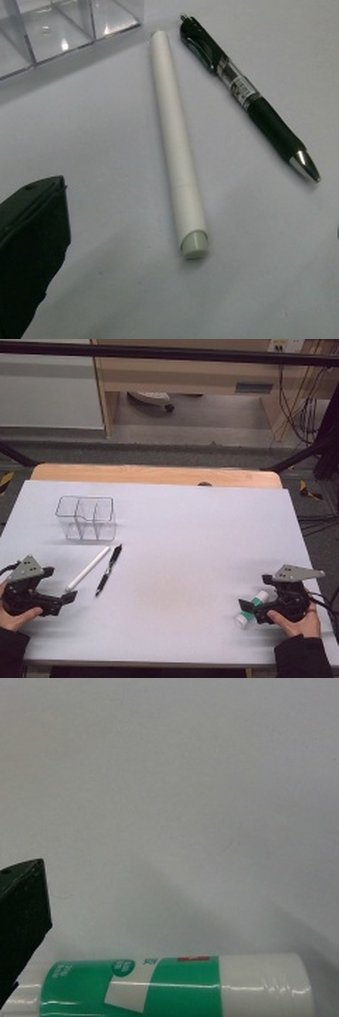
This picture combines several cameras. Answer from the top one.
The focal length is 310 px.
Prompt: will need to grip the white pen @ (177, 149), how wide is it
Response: 1.2 cm

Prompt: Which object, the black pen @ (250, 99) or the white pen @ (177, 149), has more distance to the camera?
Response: the black pen

